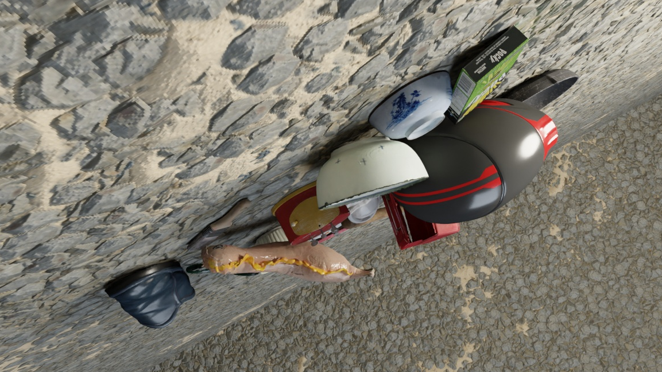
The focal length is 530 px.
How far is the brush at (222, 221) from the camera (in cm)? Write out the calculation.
Opposite edges: (188, 250), (250, 201)
Physical size across the line of sight: about 11.5 cm
Size in pixels = sqrt((250 - 188)^2 + (250 - 201)^2) = 79 px
Depth = focal length * physical size / size in pixels = 530 * 11.5 / 79 = 77.2 cm
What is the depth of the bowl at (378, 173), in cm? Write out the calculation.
Opposite edges: (315, 185), (420, 158)
Physical size across the line of sight: about 14.6 cm
Size in pixels = sqrt((420 - 315)^2 + (185 - 158)^2) = 108 px
Depth = focal length * physical size / size in pixels = 530 * 14.6 / 108 = 71.6 cm
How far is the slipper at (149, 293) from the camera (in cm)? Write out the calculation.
Opposite edges: (120, 276), (171, 322)
Physical size across the line of sight: about 11.4 cm
Size in pixels = sqrt((171 - 120)^2 + (322 - 276)^2) = 69 px
Depth = focal length * physical size / size in pixels = 530 * 11.4 / 69 = 87.6 cm
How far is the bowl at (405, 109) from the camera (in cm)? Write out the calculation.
Opposite edges: (370, 124), (450, 76)
Physical size across the line of sight: about 11.6 cm
Size in pixels = sqrt((450 - 370)^2 + (124 - 76)^2) = 93 px
Depth = focal length * physical size / size in pixels = 530 * 11.6 / 93 = 66.1 cm
